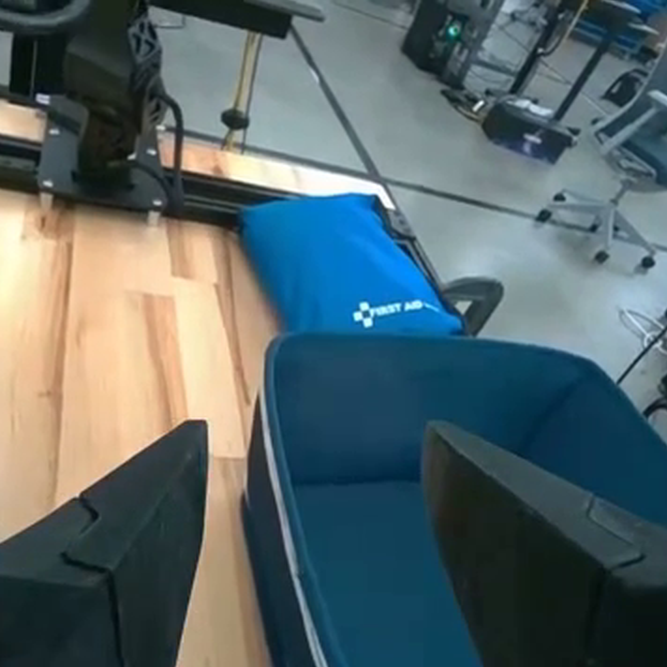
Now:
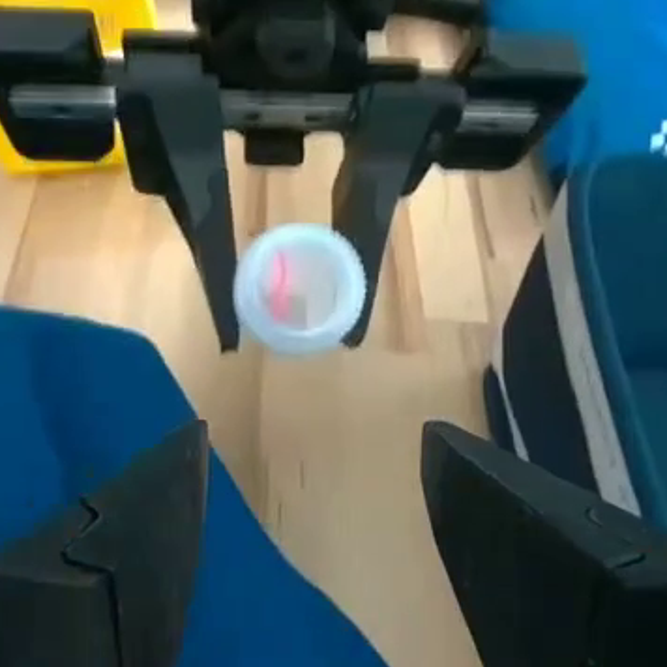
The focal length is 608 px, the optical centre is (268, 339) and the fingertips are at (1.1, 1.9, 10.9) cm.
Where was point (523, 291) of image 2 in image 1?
[253, 431]
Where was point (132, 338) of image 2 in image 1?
out of view
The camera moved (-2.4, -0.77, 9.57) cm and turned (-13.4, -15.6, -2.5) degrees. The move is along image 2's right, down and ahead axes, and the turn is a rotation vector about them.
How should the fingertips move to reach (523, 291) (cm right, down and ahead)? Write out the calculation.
In image 1: (253, 431)
Lens distortion: small
Without the rotation = (253, 431) rotated by (13.4, 15.6, 2.5) degrees = (421, 291)
Parallax in x = 421 - 523 = -102 px
Pixels from centre = 421 - 268 = 153 px
Depth = (focal length · move right - pixels from centre · move ahead) / parallax = (608 · (-2.4) - 153 · 9.57) / (-102) = (-1459.2 - 1464.21) / (-102) = -2923.41 / (-102) = 28.7 cm
Right of the camera = (x - centre x) · depth / focal length = (523 - 268) · 28.7 / 608 = 12.0 cm
Down from the camera = (y - centre y) · depth / focal length = (291 - 339) · 28.7 / 608 = -2.3 cm
Offset = (right, down, depth) - fingertips = (12.0, -2.3, 28.7) - (1.1, 1.9, 10.9) = (10.9, -4.2, 17.8) cm
Between the fingers? no
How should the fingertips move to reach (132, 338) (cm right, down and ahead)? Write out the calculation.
In image 1: out of view, so can't triangulate
Estimated depth ≈ 25.9 cm
Right of the camera = (x - centre x) · depth / focal length = (132 - 268) · 25.9 / 608 = -5.8 cm
Down from the camera = (y - centre y) · depth / focal length = (338 - 339) · 25.9 / 608 = 0.0 cm
Offset = (right, down, depth) - fingertips = (-5.8, 0.0, 25.9) - (1.1, 1.9, 10.9) = (-6.9, -1.9, 15.0) cm
Between the fingers? no
